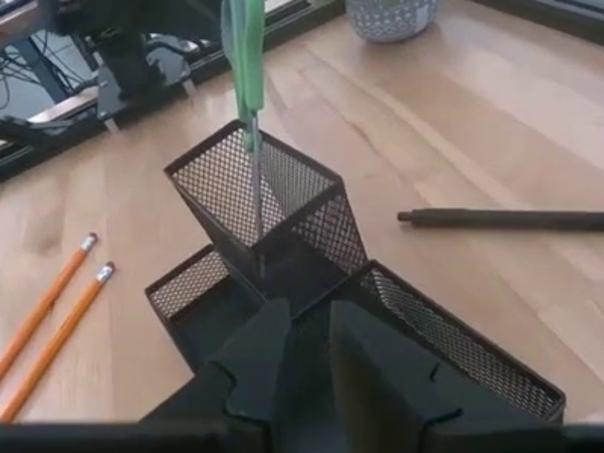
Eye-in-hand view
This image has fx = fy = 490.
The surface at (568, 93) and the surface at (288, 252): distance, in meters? 0.276 meters
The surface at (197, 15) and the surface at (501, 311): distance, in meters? 0.274 meters
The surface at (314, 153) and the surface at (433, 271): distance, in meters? 0.178 meters
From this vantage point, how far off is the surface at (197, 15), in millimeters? 342 millimeters
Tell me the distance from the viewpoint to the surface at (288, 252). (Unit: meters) 0.232 meters
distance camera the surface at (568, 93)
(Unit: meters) 0.379 meters
